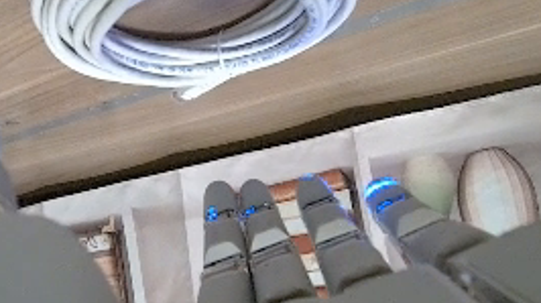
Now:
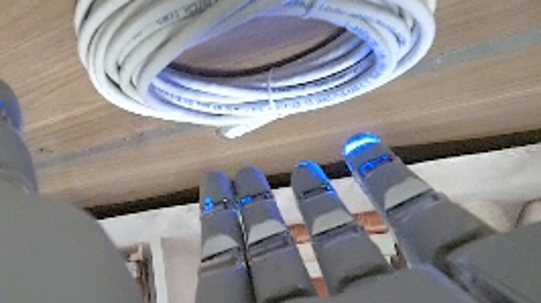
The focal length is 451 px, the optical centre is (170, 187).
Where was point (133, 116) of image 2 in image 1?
[94, 83]
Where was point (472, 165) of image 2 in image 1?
[421, 122]
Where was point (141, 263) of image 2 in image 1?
[112, 234]
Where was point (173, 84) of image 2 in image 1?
[128, 47]
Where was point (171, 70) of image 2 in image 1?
[124, 33]
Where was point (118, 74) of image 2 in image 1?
[71, 35]
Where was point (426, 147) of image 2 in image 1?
[381, 106]
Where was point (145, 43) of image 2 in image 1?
[92, 4]
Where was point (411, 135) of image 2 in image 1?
[365, 94]
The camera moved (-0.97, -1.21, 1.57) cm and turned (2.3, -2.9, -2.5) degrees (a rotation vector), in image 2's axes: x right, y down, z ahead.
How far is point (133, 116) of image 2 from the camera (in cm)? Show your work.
Same point in image 1: (94, 83)
Lens distortion: small, but non-square pixels can throw off triangulation
Depth by eye ≈ 32.1 cm
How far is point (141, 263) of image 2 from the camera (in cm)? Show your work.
Same point in image 1: (112, 234)
Lens distortion: small, but non-square pixels can throw off triangulation
Depth by eye ≈ 61.9 cm
